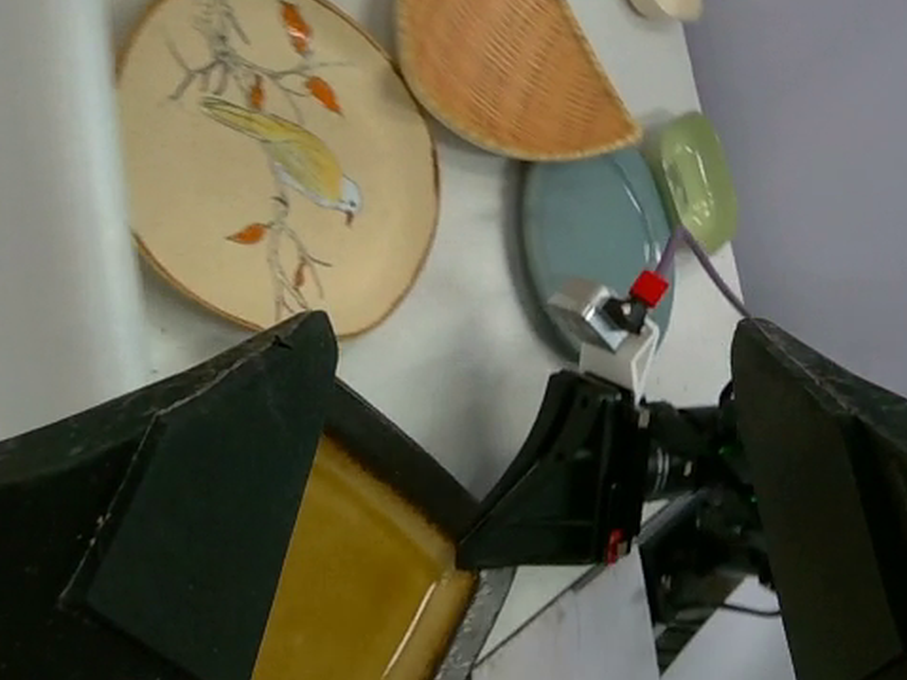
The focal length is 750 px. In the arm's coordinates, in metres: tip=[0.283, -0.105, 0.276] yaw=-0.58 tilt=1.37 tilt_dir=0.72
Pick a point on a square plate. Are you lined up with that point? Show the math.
Square plate: pixel (353, 584)
Spot straight below the gripper: (45, 417)
Gap right in the image ≈ 0.151 m
Gap up in the image ≈ -0.068 m
Image right, in the arm's axes = (cos(yaw), sin(yaw)) = (cos(-0.58), sin(-0.58)) = (0.836, -0.548)
Image up, in the arm's axes = (-sin(yaw), cos(yaw)) = (0.548, 0.836)
Move = gap right × image right + gap up × image up = 0.151 × (0.836, -0.548) + (-0.068) × (0.548, 0.836) = (0.089, -0.140) m
New position = tip + move = (0.283, -0.105) + (0.089, -0.140) = (0.372, -0.245) m
Length of the move = √(0.089² + (-0.140)²) = 0.166 m
Lined up (within 0.02 m)? 0.166 ≥ 0.02, so no
